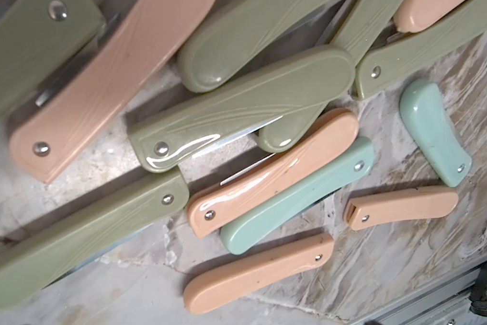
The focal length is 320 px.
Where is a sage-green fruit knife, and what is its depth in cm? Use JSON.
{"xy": [69, 244], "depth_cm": 13.5}
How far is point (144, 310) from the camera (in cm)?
18.1
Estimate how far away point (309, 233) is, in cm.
20.4
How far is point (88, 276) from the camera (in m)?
0.16
